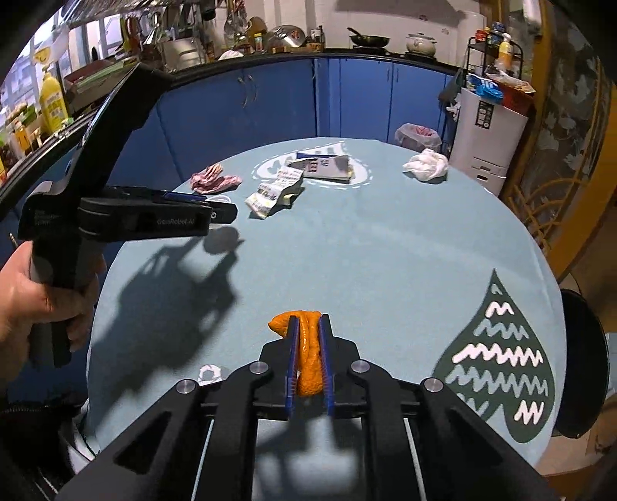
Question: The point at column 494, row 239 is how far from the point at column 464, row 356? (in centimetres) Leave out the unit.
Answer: 16

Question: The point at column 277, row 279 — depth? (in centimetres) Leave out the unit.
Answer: 20

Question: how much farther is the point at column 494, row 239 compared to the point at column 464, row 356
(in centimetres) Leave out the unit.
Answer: 8

